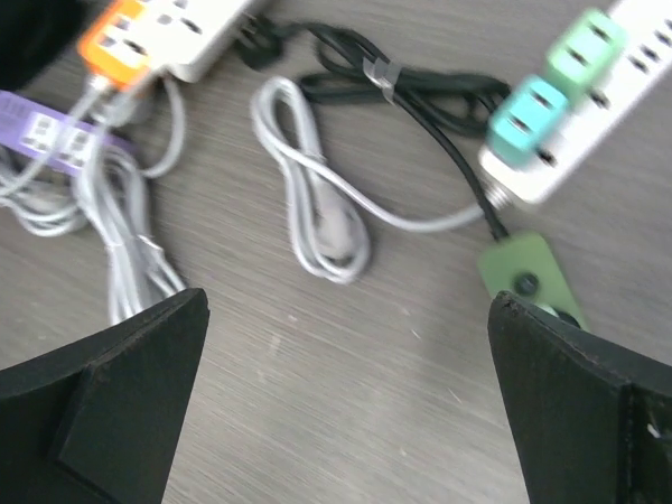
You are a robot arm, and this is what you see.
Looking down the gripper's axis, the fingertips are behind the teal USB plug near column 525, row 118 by 0.146 m.
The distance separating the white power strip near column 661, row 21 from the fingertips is 0.293 m.
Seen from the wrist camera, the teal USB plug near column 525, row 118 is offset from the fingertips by 0.101 m right.
